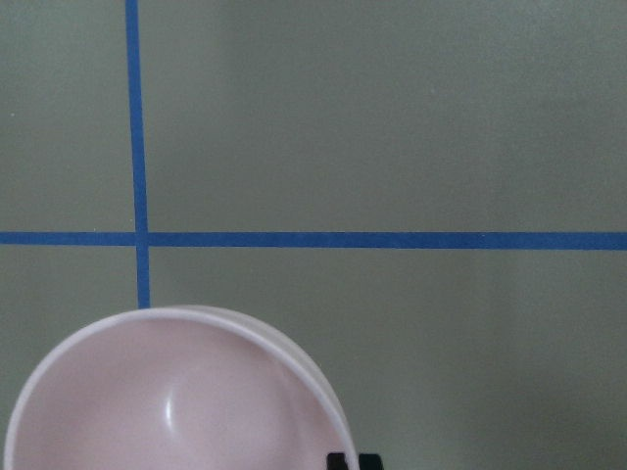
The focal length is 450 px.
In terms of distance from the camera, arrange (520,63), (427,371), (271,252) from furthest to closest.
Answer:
(271,252) > (427,371) > (520,63)

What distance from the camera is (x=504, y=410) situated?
0.889 ft

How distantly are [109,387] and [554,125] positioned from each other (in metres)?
0.264

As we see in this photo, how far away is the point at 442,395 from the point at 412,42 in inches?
8.51

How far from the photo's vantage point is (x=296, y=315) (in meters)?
0.300

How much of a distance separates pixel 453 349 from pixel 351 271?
0.078 metres

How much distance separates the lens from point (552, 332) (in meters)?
0.262

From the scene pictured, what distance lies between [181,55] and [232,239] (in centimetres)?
13.1

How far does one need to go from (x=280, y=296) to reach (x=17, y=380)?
23.7 cm

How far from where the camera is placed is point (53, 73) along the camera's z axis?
33.6 centimetres

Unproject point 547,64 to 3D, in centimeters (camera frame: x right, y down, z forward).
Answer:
(13.2, -9.6, 25.5)

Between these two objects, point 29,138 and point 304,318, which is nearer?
point 304,318

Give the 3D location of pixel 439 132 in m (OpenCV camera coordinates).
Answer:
(0.075, -0.060, 0.271)

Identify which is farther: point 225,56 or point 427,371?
point 225,56

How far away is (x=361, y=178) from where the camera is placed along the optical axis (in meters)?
0.284

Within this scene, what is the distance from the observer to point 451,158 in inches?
10.64

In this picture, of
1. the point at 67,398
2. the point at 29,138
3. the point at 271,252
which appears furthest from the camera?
the point at 29,138

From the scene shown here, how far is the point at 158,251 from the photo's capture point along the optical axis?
0.323 metres

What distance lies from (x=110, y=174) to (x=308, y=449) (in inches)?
9.49

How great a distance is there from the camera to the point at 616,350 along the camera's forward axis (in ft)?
0.834

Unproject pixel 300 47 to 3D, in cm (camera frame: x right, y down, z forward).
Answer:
(-0.9, -11.9, 28.9)

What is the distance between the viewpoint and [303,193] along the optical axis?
294 millimetres

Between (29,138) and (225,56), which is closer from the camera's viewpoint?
(225,56)
